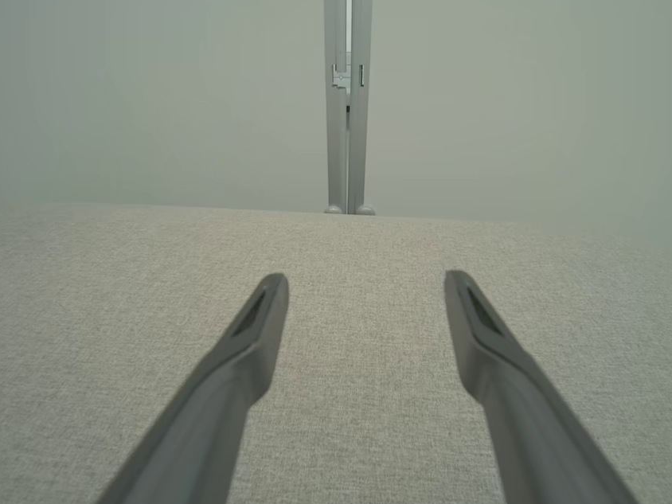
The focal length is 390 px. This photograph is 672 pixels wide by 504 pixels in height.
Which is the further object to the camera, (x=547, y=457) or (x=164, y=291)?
(x=164, y=291)

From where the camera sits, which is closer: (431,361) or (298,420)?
(298,420)

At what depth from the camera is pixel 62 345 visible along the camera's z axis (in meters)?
0.271

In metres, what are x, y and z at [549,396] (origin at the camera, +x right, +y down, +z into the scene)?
(0.039, 0.026, 0.069)

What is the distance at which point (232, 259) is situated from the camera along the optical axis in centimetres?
36.9

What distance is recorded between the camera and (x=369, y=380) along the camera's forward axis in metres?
0.248

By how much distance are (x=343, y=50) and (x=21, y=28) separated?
1.880 feet

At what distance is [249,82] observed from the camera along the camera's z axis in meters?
0.706

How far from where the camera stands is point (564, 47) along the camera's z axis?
62.9cm

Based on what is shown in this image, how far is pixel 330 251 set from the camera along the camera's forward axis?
388 mm

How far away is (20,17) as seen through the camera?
2.238 feet

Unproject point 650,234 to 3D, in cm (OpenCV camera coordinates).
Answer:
(64.9, -3.6, 77.5)

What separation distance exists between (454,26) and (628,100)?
1.097ft

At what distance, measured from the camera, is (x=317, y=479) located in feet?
0.648

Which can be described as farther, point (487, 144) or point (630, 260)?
point (487, 144)

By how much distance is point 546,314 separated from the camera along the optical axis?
30.6 cm

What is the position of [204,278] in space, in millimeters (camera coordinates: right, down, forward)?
(-111, 23, 339)

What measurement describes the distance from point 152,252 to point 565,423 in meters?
0.382

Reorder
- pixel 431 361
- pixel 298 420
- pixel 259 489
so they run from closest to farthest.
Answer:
pixel 259 489 → pixel 298 420 → pixel 431 361

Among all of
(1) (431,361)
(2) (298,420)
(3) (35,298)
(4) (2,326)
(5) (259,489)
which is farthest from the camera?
(3) (35,298)

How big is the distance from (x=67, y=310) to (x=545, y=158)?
2.506 ft

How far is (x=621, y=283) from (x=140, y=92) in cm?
80.0

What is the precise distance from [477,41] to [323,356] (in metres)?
0.615
